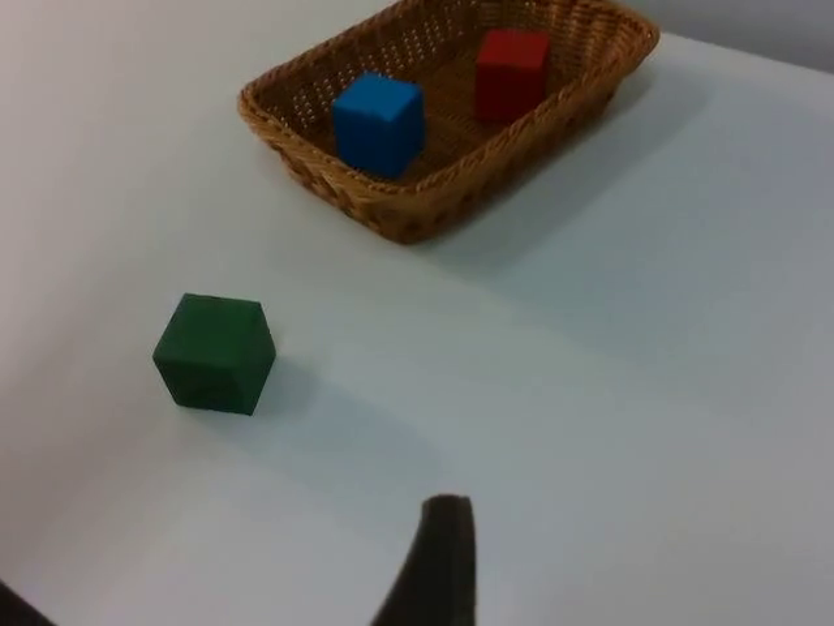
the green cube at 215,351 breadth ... 7.1 centimeters
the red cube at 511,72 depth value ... 59.5 centimeters
